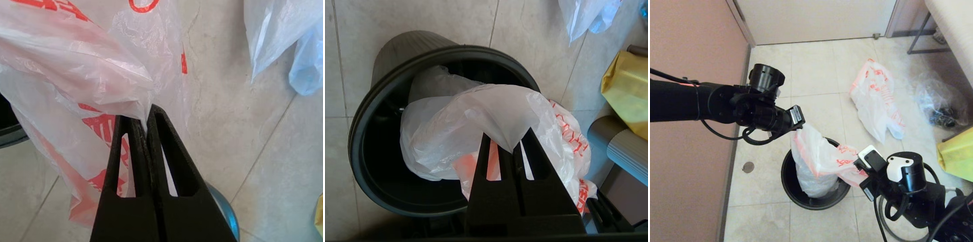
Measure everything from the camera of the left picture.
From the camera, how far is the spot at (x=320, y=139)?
57.3 cm
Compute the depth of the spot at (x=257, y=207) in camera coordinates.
55.5 cm
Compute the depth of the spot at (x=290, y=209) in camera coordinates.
57.4 cm
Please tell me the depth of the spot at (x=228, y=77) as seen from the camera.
51.4 cm
